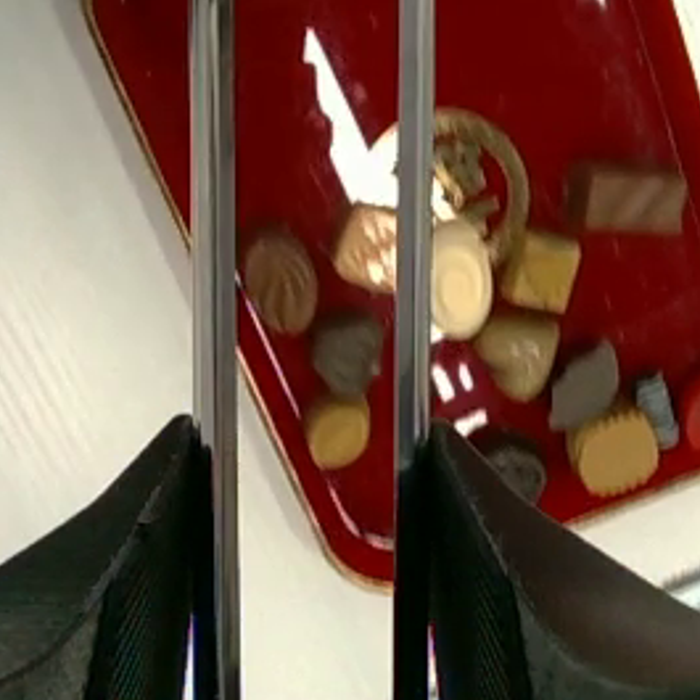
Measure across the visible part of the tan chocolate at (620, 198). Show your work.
Actual size: about 3.7 cm
Endpoints: (568, 197), (684, 201)
Size in pixels = sqrt((684 - 568)^2 + (201 - 197)^2) = 116 px
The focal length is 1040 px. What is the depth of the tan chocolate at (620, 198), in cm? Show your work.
Distance = focal length * actual size / size in pixels = 1040 * 3.7 / 116 = 33.2 cm
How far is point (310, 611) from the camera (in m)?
0.38
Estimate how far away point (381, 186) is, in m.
0.34
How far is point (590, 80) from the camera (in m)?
0.33
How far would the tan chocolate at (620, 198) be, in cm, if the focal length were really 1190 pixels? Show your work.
Distance = focal length * actual size / size in pixels = 1190 * 3.7 / 116 = 38.0 cm
